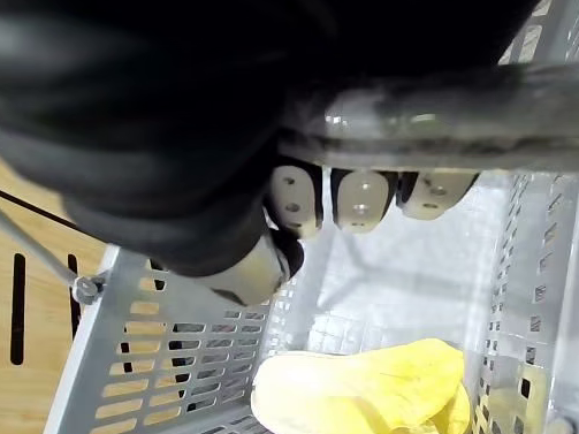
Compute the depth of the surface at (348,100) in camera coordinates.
approximately 6.0 centimeters

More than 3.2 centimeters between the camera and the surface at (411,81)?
yes

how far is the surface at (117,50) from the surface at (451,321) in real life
approximately 33.2 centimeters

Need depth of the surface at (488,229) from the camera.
approximately 31.8 centimeters

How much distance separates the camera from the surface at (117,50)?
approximately 4.5 centimeters

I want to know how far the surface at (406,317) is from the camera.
approximately 32.6 centimeters

